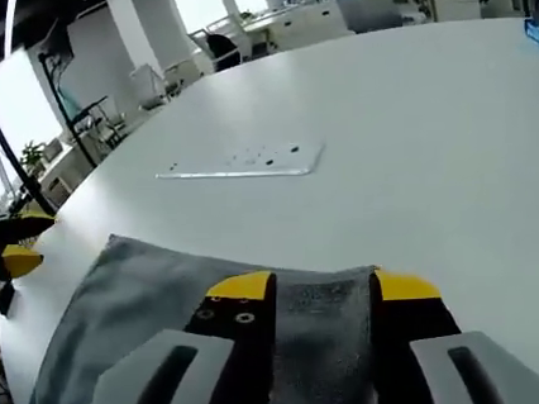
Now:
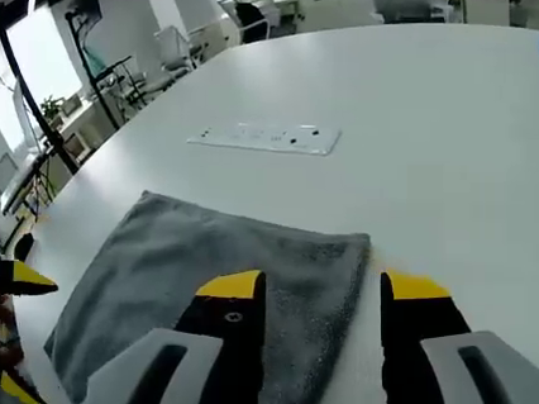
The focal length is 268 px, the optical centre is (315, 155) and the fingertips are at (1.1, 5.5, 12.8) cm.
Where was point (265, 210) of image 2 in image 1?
[241, 247]
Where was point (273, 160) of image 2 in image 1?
[251, 185]
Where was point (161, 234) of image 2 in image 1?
[128, 283]
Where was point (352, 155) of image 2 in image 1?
[341, 168]
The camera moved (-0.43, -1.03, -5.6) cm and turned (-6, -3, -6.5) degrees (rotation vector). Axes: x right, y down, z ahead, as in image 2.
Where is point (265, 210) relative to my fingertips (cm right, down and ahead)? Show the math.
Same point in image 1: (241, 247)
Lens distortion: too large to triangulate
Depth ≈ 28.5 cm
Right of the camera ≈ -5.6 cm
Down from the camera ≈ 6.1 cm
Offset = (right, down, depth) − fingertips = (-5.6, 6.1, 28.5) − (1.1, 5.5, 12.8) = (-6.7, 0.6, 15.7) cm
Would closing now pinch that exact spot? no
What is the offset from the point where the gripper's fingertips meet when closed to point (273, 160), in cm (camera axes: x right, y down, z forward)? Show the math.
Same point in image 1: (251, 185)
Lens distortion: too large to triangulate
Depth ≈ 35.1 cm
Right of the camera = (x − centre x) × depth / focal length = (273 − 315) × 35.1 / 268 = -5.5 cm
Down from the camera = (y − centre y) × depth / focal length = (160 − 155) × 35.1 / 268 = 0.7 cm
Offset = (right, down, depth) − fingertips = (-5.5, 0.7, 35.1) − (1.1, 5.5, 12.8) = (-6.6, -4.8, 22.3) cm
Would closing now pinch that exact spot? no
